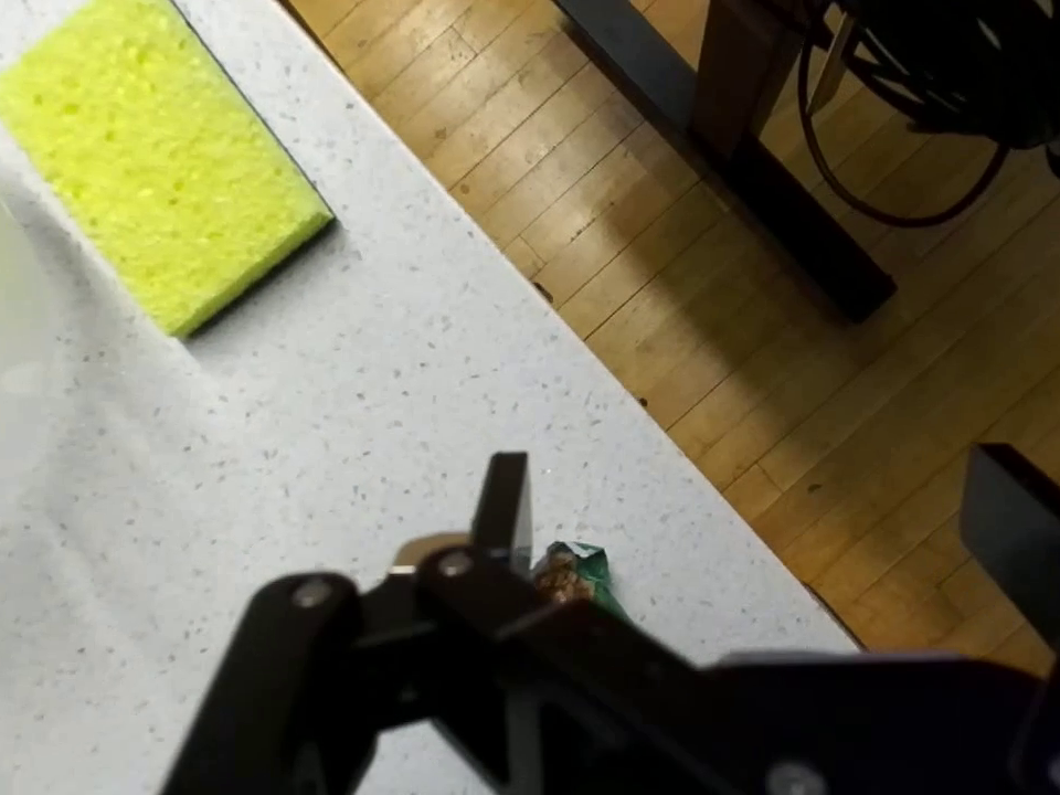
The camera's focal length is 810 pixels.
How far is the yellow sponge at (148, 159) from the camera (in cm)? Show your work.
True size ~ 7.4 cm
Edge pixels: (74, 217), (237, 92)
Apparent size = sqrt((237 - 74)**2 + (217 - 92)**2) = 205 px
Distance from the camera = focal length * true size / apparent size = 810 * 7.4 / 205 = 29.2 cm
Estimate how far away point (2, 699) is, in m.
0.302
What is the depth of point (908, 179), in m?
1.124
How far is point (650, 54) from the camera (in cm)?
109.7
